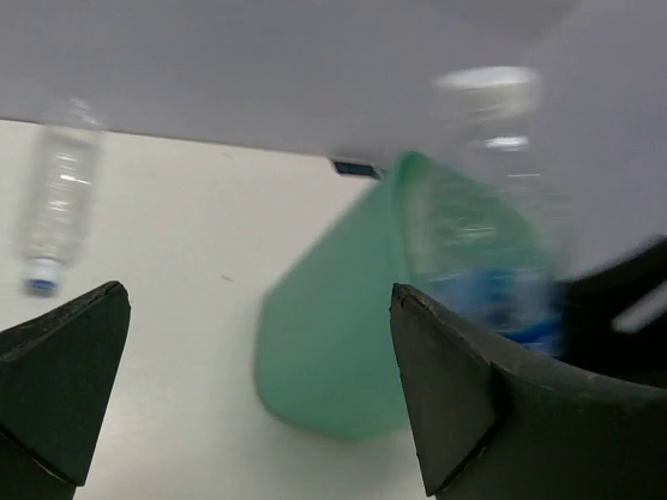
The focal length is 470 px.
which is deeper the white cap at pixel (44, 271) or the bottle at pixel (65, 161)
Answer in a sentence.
Of the white cap at pixel (44, 271) and the bottle at pixel (65, 161), the more remote from the camera is the bottle.

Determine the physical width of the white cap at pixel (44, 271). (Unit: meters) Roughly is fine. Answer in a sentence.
To grasp the white cap at pixel (44, 271), the gripper must open about 0.03 meters.

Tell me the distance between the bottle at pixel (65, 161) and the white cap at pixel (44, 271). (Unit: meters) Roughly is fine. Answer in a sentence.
A straight line from the bottle at pixel (65, 161) to the white cap at pixel (44, 271) would be 0.15 meters long.

